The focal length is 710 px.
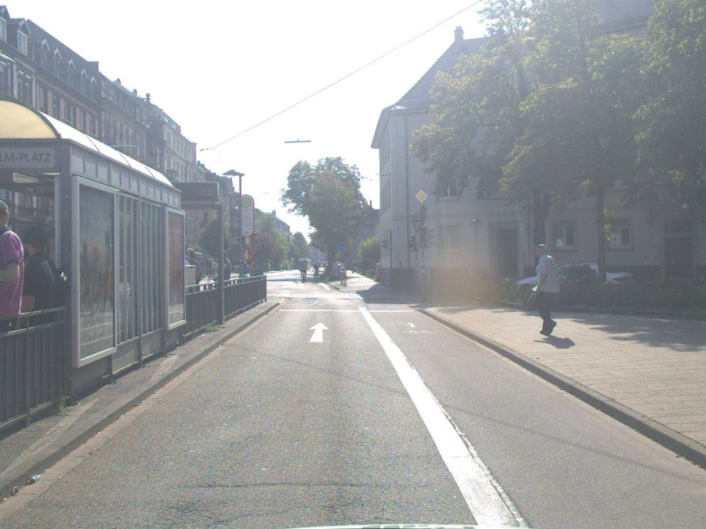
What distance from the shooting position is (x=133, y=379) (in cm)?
919

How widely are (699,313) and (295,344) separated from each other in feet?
28.3

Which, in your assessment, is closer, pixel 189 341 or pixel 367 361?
pixel 367 361

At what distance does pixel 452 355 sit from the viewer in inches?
472

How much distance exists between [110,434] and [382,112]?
124ft

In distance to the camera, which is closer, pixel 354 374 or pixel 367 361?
pixel 354 374

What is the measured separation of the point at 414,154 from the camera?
141 feet

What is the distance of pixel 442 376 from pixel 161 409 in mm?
3874

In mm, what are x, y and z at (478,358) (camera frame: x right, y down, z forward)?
(2071, 1474, 11659)

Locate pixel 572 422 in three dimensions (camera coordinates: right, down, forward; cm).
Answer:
(217, 149, 699)

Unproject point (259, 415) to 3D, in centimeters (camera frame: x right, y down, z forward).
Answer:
(-95, 147, 731)

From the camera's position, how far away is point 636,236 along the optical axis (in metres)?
37.2

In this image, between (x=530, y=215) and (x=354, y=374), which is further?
(x=530, y=215)

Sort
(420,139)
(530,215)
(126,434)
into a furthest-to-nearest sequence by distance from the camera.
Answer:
(530,215) → (420,139) → (126,434)

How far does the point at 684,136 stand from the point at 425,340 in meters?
6.78

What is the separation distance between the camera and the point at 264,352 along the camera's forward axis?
1262cm

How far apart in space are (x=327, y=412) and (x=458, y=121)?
29120mm

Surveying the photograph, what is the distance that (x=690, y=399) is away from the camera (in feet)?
24.5

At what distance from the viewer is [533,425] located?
690 cm

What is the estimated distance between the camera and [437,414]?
24.3 ft

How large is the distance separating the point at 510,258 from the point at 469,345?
96.3ft

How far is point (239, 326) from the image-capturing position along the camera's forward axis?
16.9 meters

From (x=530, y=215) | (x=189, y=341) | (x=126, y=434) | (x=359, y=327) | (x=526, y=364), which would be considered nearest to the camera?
(x=126, y=434)
